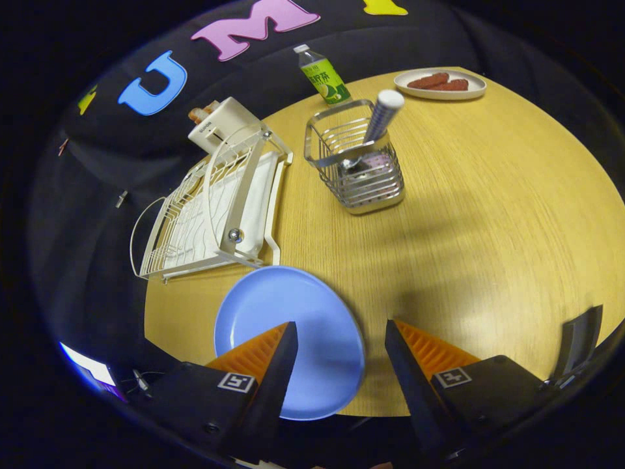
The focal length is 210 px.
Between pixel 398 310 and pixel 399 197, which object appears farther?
pixel 399 197

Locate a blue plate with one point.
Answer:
(314,326)

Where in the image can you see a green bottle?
[321, 77]

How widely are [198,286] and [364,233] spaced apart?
0.306 metres

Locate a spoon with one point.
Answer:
(378,123)

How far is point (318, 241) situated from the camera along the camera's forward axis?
245 millimetres

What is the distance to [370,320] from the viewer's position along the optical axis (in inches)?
6.58

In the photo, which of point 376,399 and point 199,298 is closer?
point 376,399

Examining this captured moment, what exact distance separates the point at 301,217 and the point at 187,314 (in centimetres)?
29.9

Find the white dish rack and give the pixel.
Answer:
[212,208]

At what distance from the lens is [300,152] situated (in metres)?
0.370

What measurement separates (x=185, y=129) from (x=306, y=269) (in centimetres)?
86.3

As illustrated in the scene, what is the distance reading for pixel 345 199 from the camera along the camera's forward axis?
0.680 ft

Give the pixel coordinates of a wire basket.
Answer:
[357,163]

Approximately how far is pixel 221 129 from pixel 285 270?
0.411 m

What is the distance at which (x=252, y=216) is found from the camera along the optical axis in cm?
32.4

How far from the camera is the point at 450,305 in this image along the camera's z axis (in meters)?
0.134

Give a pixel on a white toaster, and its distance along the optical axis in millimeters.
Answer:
(222,123), 390 millimeters

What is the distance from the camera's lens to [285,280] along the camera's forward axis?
226 millimetres

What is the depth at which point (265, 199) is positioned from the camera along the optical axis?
32.0cm

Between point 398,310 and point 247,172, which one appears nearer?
point 398,310

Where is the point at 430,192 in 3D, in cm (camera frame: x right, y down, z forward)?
(11.9, -5.2, 19.3)

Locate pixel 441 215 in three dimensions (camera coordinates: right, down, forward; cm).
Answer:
(12.0, -2.2, 17.5)
